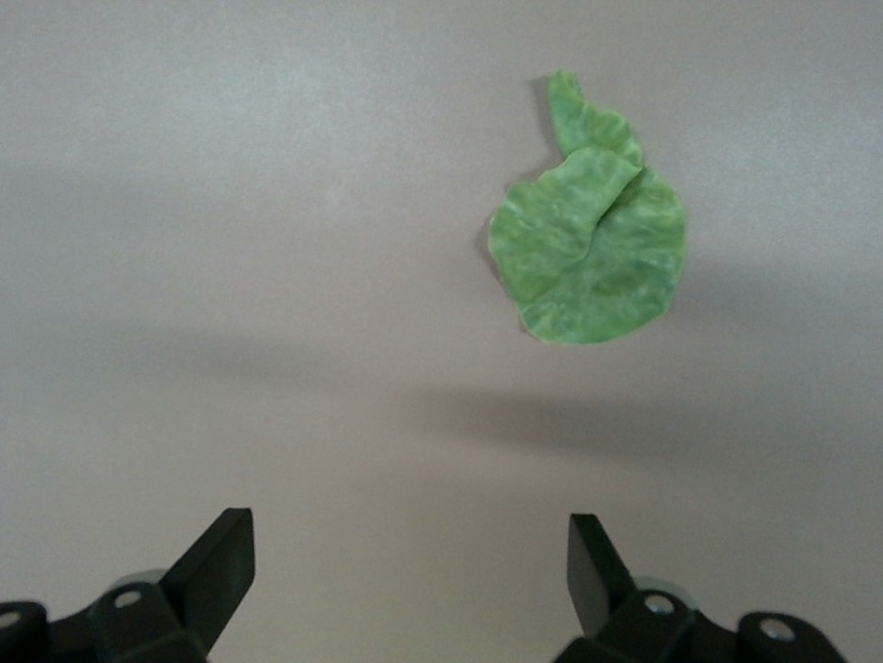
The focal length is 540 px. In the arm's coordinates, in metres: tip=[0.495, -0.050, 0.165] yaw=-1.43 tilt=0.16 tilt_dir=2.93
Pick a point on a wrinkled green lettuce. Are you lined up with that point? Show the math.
Wrinkled green lettuce: at (587, 245)
Spot straight below the gripper: (444, 371)
Error right in the image ~ 0.082 m
Error up in the image ~ 0.077 m
Image right, in the arm's axes = (cos(yaw), sin(yaw)) = (cos(-1.43), sin(-1.43)) = (0.140, -0.990)
Image up, in the arm's axes = (-sin(yaw), cos(yaw)) = (0.990, 0.140)
Move = error right * image right + error up * image up = 0.082 * (0.140, -0.990) + 0.077 * (0.990, 0.140) = (0.088, -0.070) m
Target = tip + move = (0.495, -0.050) + (0.088, -0.070) = (0.583, -0.120) m
Distance to move = sqrt(0.088**2 + (-0.070)**2) = 0.112 m
Lined up (within 0.02 m)? 0.112 >= 0.02, so no
